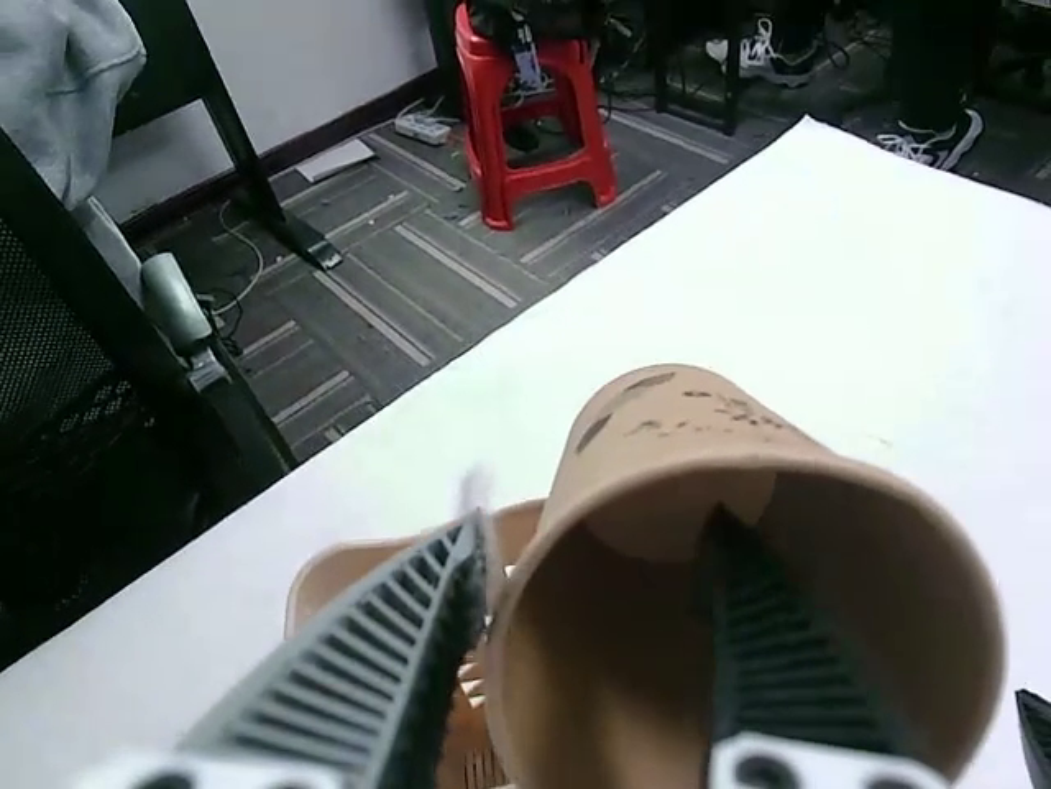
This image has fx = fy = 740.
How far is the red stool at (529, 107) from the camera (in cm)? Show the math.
Physical span ≈ 25.5 cm
Edges: (469, 120), (594, 93)
Apparent span = √((594 - 469)² + (120 - 93)²) = 128 px
Distance = focal length · physical span / apparent span = 740 · 25.5 / 128 = 147.4 cm
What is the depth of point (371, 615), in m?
0.10
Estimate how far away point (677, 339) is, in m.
0.42
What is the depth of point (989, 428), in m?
0.36
